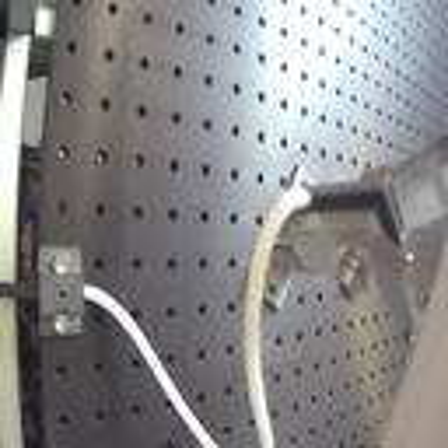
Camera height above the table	0.218 m
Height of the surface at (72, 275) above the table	0.018 m
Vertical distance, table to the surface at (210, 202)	0.000 m
